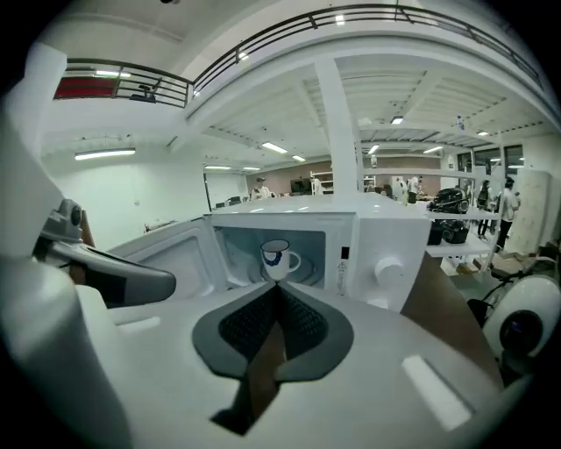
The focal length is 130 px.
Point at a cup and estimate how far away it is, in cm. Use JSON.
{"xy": [275, 254], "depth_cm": 30.5}
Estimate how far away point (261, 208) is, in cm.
28.9
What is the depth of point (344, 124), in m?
0.912
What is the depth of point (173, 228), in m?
0.226
